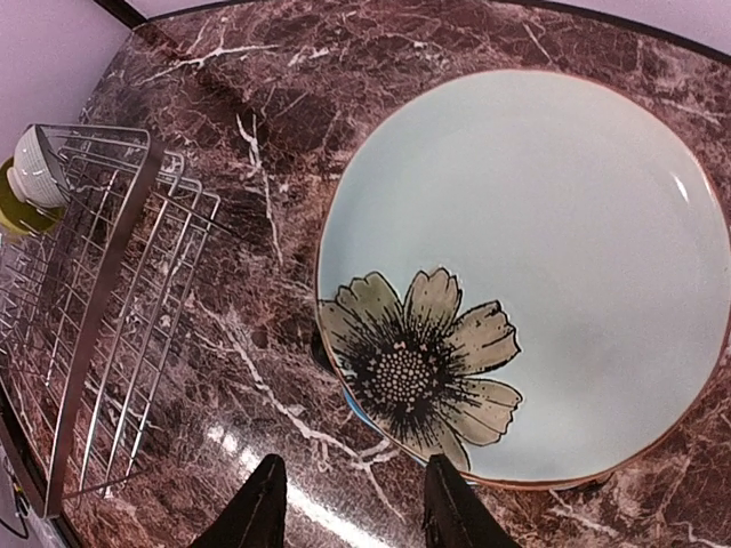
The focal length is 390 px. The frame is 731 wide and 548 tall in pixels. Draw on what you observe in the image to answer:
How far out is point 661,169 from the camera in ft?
0.432

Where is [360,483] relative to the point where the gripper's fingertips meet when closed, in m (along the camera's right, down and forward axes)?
(0.003, 0.081, 0.131)

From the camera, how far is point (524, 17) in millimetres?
250

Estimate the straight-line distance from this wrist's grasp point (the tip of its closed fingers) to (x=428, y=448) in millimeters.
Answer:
71

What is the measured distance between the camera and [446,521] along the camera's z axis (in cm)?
7.1

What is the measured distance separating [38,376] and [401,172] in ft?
1.848

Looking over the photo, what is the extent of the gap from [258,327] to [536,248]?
199 millimetres

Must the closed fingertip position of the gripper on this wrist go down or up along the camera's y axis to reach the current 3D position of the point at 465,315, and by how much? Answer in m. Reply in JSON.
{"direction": "up", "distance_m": 0.033}

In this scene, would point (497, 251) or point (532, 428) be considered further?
point (497, 251)

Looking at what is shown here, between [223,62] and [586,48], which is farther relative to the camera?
[223,62]

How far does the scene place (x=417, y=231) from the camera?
19.0 centimetres

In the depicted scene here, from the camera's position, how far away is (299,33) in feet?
1.127

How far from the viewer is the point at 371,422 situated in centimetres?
16.5

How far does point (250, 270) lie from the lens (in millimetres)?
295

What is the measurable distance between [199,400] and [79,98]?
65.8cm

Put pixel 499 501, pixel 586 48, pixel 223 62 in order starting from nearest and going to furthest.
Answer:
pixel 499 501
pixel 586 48
pixel 223 62

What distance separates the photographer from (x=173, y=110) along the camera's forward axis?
400 mm

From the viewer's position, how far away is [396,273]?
7.55 inches

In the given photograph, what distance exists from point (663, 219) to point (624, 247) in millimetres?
22

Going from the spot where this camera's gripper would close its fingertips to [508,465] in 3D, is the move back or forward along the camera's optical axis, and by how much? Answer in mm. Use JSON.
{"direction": "forward", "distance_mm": 45}

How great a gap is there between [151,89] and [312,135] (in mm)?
311

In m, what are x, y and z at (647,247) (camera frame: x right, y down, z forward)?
(0.125, -0.012, 0.135)

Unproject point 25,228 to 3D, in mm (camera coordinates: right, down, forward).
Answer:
(-400, -56, 357)

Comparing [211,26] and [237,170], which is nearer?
[237,170]

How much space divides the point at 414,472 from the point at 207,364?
0.179 m

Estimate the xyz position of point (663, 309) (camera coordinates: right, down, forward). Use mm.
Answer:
(126, 14, 125)

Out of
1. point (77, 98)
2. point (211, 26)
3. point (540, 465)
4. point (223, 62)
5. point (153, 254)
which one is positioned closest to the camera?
point (540, 465)
